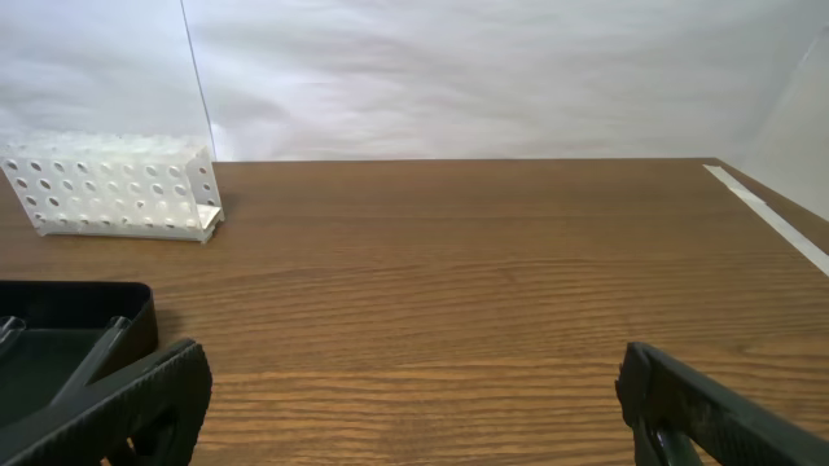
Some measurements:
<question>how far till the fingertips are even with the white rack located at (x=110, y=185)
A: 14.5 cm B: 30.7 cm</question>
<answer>B</answer>
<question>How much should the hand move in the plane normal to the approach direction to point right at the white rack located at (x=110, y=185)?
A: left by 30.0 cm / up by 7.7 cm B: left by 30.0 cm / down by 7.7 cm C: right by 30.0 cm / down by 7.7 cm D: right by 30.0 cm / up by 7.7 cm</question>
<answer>B</answer>
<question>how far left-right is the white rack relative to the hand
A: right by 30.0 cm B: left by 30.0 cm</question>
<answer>B</answer>
